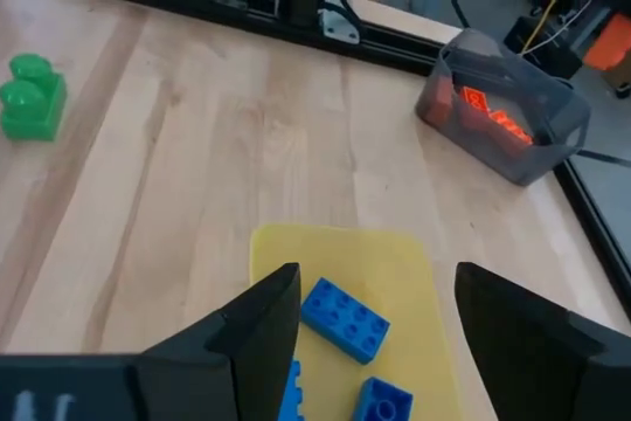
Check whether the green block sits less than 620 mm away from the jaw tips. Yes
